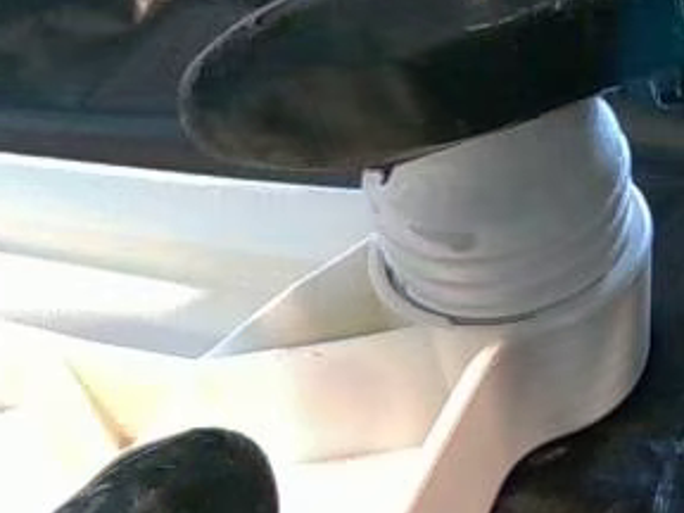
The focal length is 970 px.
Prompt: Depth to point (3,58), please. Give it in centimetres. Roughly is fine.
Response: 33 centimetres

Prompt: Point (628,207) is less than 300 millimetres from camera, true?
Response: yes

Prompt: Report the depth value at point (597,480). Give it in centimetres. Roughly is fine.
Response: 16 centimetres

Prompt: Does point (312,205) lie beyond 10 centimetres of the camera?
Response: yes

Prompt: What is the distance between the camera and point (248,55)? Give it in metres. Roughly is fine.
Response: 0.12 metres

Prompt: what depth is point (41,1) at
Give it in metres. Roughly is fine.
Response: 0.34 metres

